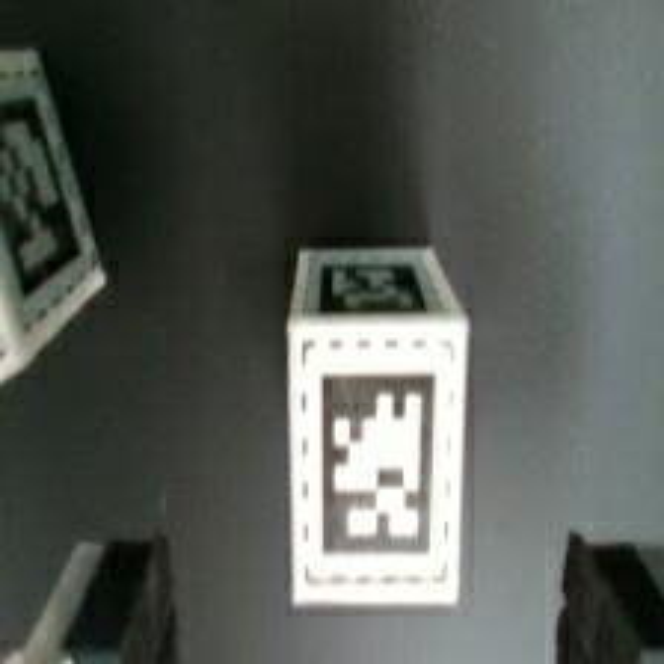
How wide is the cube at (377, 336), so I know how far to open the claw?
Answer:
Approximately 1.2 inches.
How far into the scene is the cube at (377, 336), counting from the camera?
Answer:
I'd estimate 3.1 inches.
